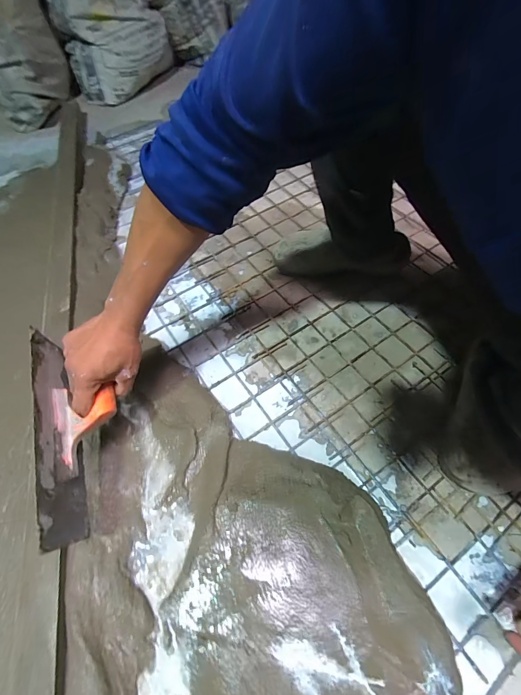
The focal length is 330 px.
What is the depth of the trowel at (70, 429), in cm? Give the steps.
Edges: (38, 331), (45, 553)
Physical size ≈ 27.7 cm
Apparent size = sqrt((45 - 38)^2 + (553 - 331)^2) = 222 px
Distance from the camera = focal length * physical size / apparent size = 330 * 27.7 / 222 = 41.2 cm
